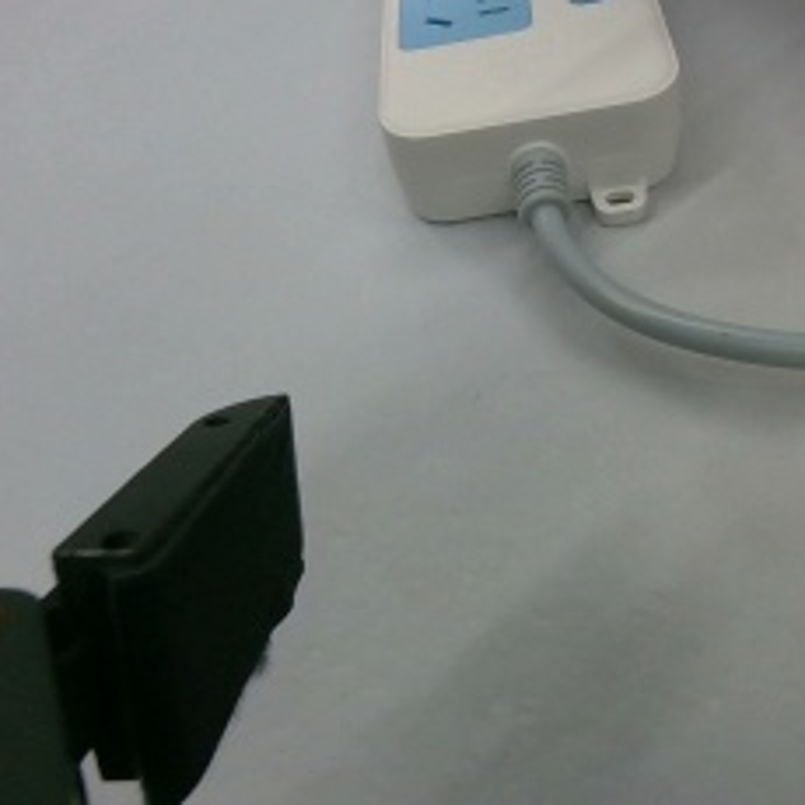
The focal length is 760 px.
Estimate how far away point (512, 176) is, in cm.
17.6
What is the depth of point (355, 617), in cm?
13.9
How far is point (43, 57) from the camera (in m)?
0.274
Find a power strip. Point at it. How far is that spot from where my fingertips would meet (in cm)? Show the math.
Where the fingertips would meet: pixel (583, 435), depth: about 11.4 cm
Power strip: pixel (530, 61), depth: about 17.7 cm
Forward = object depth - fingertip depth = 17.7 - 11.4 = 6.3 cm
Right of the fingertips: about -0.7 cm
Down from the fingertips: about -8.3 cm
Total distance = sqrt(forward^2 + right^2 + down^2) = sqrt(6.3^2 + (-0.7)^2 + (-8.3)^2) = 10.4 cm
